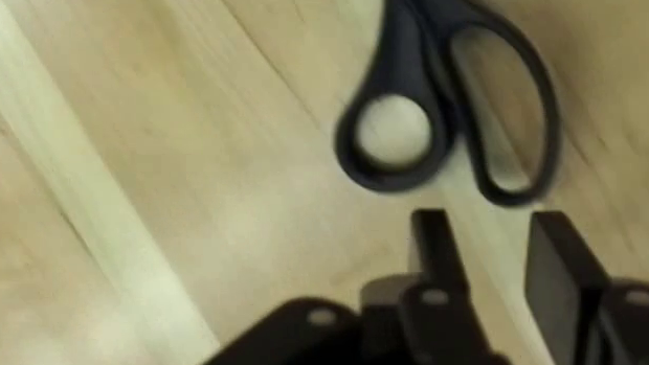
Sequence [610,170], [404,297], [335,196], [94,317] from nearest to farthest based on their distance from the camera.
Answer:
[404,297] → [610,170] → [335,196] → [94,317]

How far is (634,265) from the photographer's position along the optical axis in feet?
0.816

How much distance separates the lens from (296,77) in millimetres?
256

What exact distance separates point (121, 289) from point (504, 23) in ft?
0.575

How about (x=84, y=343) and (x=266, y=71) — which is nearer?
(x=266, y=71)

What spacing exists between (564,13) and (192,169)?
13.7 cm

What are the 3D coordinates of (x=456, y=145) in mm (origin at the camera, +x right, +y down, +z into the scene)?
(43, -12, 250)

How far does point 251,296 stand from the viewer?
288mm

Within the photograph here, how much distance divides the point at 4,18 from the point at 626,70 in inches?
8.31

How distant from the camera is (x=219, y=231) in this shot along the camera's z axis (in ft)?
0.926

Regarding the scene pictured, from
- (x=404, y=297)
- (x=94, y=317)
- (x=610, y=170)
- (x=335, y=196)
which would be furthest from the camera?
(x=94, y=317)

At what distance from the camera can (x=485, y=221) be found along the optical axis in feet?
0.841

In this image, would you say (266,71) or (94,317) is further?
(94,317)

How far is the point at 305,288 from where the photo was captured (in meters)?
0.281

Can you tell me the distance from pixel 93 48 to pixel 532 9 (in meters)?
0.149

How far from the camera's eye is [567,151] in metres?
0.242

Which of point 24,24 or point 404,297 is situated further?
point 24,24

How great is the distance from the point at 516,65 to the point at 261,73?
0.275 ft

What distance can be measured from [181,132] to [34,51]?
0.060 metres

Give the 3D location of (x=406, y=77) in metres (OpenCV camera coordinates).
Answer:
(0.026, -0.033, 0.241)

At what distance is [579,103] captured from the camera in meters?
0.237

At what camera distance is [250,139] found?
0.267 metres

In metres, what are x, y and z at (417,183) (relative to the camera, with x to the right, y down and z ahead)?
(0.031, 0.000, 0.252)
